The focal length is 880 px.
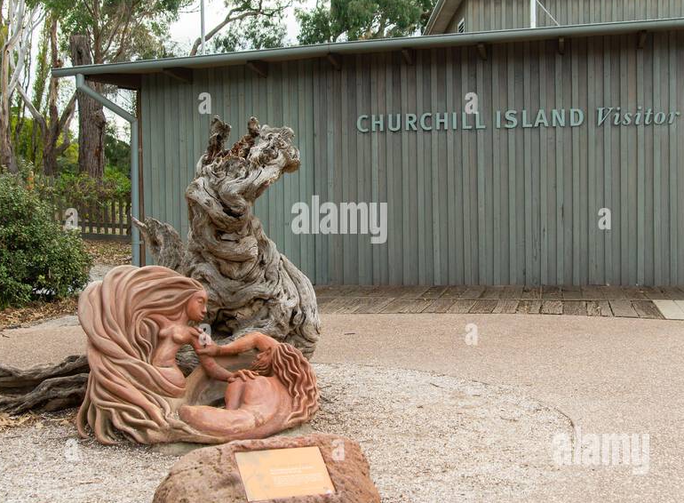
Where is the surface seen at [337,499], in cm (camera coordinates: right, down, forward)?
(-2, 98, 347)

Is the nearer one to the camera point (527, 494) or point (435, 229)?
point (527, 494)

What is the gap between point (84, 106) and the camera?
2557cm

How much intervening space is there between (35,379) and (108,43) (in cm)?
2324

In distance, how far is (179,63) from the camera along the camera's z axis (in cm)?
1245

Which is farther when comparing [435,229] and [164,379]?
[435,229]

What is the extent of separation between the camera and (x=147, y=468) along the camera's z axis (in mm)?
4524

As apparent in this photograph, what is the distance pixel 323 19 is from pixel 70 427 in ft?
87.9

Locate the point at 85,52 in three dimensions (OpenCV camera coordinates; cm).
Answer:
(-675, -523, 2323)

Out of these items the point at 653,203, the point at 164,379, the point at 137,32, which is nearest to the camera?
the point at 164,379

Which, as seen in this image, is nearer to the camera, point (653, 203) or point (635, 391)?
point (635, 391)

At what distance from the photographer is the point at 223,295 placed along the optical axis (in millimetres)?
5916

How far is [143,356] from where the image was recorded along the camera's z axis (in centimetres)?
511

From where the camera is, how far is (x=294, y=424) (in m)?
5.05

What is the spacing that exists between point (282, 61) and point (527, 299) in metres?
5.01

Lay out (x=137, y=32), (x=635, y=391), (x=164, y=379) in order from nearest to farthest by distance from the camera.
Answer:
(x=164, y=379), (x=635, y=391), (x=137, y=32)

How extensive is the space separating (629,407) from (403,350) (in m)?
2.57

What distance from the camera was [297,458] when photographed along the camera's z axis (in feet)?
12.2

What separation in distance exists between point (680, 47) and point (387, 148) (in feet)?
13.6

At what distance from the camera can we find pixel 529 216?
12.2 meters

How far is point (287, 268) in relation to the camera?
20.5ft

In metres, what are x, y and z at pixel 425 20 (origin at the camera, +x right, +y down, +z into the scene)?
(3.00, -8.26, 31.65)

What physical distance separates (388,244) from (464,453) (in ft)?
26.3
